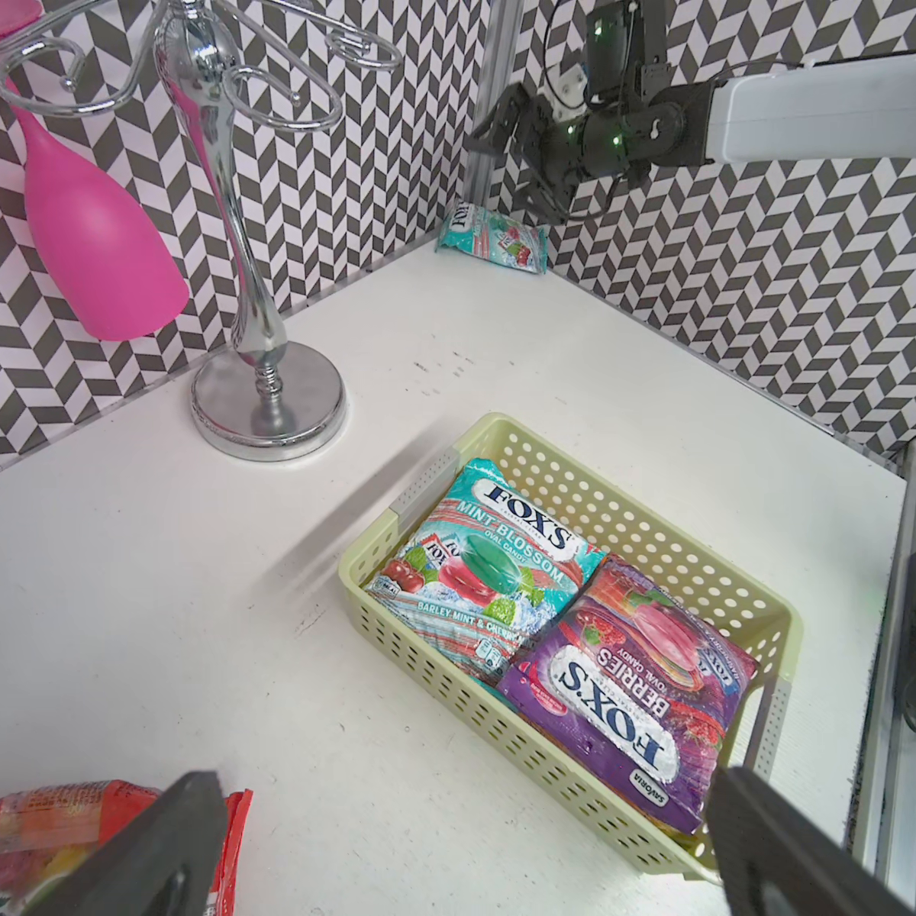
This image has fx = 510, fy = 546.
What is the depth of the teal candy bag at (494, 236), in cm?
70.5
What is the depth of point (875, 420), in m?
0.679
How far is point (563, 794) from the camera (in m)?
0.349
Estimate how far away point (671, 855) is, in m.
0.069
